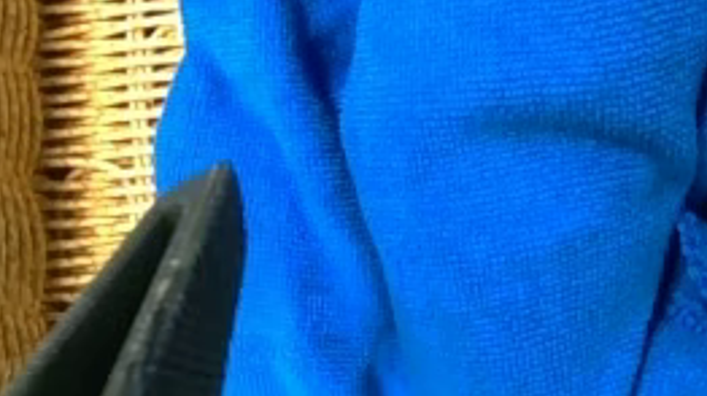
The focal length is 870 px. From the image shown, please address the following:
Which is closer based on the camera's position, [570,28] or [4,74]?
[570,28]

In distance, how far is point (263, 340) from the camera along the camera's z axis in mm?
185

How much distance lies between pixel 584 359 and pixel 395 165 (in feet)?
0.15

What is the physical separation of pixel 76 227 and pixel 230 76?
8.8 cm

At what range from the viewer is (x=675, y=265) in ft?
0.50

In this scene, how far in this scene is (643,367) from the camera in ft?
0.49

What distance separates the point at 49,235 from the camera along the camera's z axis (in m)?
0.24

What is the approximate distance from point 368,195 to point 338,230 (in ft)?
0.05

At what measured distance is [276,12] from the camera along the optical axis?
16.9cm

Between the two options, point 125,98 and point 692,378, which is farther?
point 125,98

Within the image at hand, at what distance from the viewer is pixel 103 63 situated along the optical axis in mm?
247

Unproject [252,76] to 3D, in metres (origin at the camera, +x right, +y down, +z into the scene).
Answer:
(-0.019, -0.023, 0.172)

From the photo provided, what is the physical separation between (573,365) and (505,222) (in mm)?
28

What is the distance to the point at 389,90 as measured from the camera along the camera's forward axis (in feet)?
0.49

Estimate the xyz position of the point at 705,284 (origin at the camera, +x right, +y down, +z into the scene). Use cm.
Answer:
(6.2, 1.5, 14.7)

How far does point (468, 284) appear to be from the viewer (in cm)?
14.8

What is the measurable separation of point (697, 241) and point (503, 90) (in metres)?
0.04

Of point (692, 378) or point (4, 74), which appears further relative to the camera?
point (4, 74)

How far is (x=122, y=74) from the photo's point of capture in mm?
246

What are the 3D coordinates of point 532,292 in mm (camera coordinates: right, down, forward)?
(30, 16, 143)
